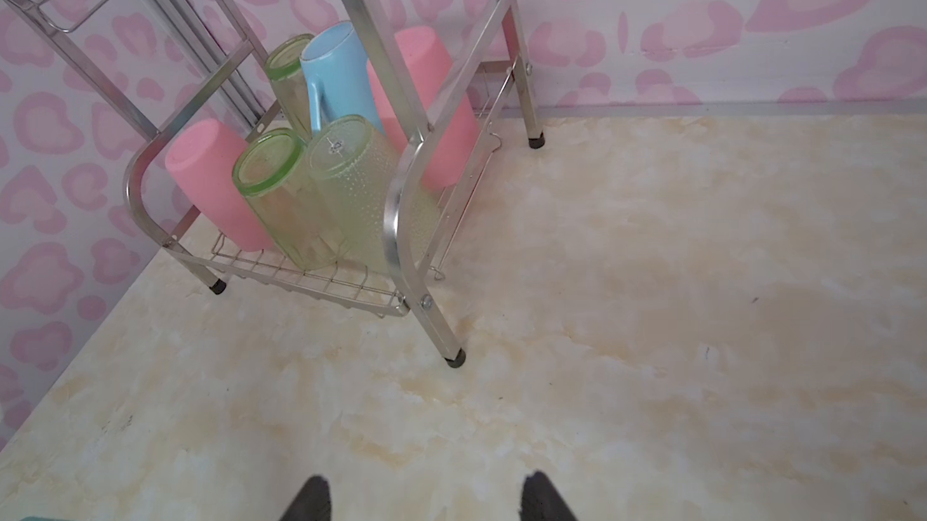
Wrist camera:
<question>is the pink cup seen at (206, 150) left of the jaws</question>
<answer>Yes.</answer>
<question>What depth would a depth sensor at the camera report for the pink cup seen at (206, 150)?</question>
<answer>I'd estimate 14.0 in.</answer>
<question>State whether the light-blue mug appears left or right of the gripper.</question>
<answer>The answer is left.</answer>
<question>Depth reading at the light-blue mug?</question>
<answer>It's roughly 14.1 in from the lens.</answer>
